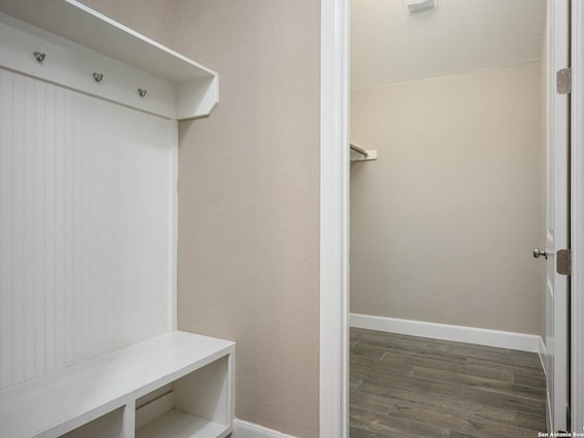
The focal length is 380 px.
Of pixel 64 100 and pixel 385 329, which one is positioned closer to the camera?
pixel 64 100

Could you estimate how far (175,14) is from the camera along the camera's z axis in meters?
1.91

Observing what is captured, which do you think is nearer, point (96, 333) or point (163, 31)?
point (96, 333)

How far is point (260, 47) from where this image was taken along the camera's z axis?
1.67m

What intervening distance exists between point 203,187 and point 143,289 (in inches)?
21.2

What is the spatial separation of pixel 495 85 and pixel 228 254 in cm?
256

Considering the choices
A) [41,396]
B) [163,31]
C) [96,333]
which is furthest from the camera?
[163,31]

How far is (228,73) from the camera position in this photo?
174cm

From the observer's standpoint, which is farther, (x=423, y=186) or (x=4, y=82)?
(x=423, y=186)

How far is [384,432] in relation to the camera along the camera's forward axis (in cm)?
185

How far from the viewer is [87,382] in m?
1.32

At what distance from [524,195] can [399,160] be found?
1011 millimetres

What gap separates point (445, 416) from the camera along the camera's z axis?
6.48ft

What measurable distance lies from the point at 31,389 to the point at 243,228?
3.07 feet

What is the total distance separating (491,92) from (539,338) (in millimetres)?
1926

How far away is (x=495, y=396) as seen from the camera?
2.19m

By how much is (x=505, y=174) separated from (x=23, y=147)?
3069 mm

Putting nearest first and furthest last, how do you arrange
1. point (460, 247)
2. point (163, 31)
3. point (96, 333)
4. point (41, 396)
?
point (41, 396)
point (96, 333)
point (163, 31)
point (460, 247)

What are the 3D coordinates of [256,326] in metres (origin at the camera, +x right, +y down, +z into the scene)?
(-0.15, 0.47, 1.67)

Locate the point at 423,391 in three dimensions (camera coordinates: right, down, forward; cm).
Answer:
(78, 102, 226)

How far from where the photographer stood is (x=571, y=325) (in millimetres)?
1284

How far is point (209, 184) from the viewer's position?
1797 millimetres

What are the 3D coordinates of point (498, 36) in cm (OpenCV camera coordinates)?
(144, -127, 264)
